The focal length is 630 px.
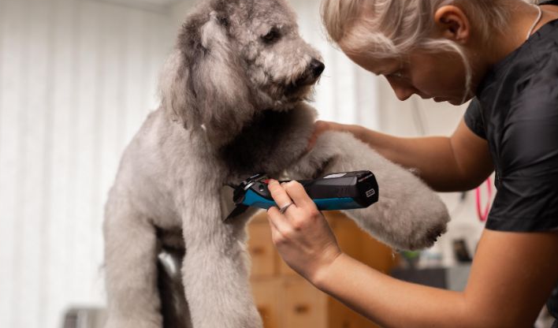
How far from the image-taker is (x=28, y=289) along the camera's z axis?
7.64 feet

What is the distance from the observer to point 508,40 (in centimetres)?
79

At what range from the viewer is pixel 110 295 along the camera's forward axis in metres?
1.14

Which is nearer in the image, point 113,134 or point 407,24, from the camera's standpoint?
point 407,24

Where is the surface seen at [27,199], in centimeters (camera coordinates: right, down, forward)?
(-96, 14, 240)

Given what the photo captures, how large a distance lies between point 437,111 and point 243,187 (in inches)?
72.2

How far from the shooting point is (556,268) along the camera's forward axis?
682mm

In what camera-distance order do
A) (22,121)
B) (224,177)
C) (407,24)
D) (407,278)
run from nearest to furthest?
(407,24) → (224,177) → (22,121) → (407,278)

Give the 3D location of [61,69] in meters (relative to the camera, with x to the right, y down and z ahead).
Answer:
(-0.75, -0.32, 2.16)

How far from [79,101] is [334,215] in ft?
3.57

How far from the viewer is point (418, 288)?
0.76m

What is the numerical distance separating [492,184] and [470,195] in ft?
2.38

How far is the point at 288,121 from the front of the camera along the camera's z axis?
991 mm

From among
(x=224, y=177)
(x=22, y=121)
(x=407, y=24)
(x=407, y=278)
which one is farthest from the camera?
(x=407, y=278)

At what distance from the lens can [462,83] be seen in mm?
819

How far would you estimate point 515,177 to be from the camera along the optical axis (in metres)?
0.68

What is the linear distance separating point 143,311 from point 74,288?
66.4 inches

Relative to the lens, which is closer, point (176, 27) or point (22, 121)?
point (176, 27)

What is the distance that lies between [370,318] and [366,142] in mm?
425

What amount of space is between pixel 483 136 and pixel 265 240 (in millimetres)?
1768

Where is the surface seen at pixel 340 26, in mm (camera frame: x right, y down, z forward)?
(78, -176, 809)

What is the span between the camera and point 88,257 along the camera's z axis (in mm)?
2610

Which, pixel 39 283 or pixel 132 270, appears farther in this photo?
pixel 39 283
